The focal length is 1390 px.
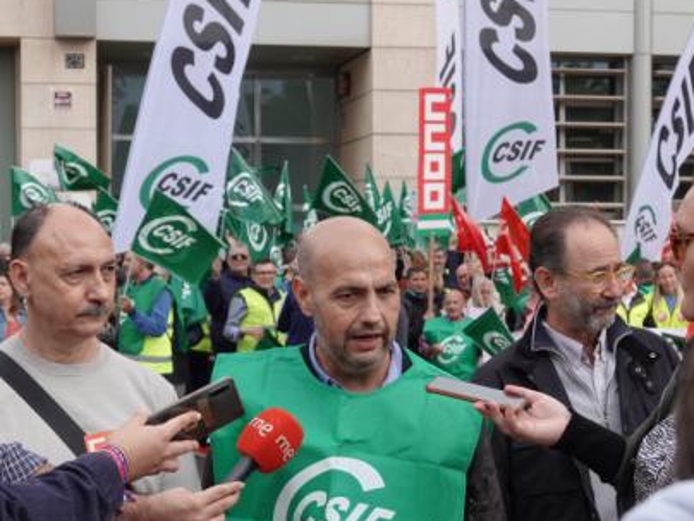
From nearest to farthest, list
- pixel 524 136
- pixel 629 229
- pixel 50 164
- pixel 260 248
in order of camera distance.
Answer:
1. pixel 524 136
2. pixel 629 229
3. pixel 260 248
4. pixel 50 164

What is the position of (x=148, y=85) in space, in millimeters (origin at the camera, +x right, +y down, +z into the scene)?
(-1048, -925, 7347)

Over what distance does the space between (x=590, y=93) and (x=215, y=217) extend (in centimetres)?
2079

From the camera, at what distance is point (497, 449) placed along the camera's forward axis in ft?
13.1

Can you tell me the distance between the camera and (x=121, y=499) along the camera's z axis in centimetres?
285

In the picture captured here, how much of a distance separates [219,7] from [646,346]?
4.19m

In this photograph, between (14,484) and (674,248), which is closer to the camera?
(14,484)

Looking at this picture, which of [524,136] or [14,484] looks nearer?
[14,484]

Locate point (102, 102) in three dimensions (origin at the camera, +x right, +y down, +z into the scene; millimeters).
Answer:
(-4797, -3097, 27252)

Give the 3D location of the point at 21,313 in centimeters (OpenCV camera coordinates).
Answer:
(-252, 41, 1075)

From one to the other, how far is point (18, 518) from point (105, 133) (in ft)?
81.8

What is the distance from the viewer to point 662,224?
10676 mm

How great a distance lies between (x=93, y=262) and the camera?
3924mm

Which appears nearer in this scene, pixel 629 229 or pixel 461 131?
pixel 629 229

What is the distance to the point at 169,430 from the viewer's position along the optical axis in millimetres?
3059

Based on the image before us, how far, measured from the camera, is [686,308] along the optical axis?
3.17 m

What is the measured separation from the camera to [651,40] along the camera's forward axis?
2713cm

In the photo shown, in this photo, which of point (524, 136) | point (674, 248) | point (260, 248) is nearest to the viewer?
point (674, 248)

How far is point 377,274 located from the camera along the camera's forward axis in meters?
3.60

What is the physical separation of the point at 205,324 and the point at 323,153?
14832 mm

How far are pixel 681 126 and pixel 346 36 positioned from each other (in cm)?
1574

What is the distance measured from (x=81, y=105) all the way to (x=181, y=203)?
58.9ft

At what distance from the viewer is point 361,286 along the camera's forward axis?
141 inches
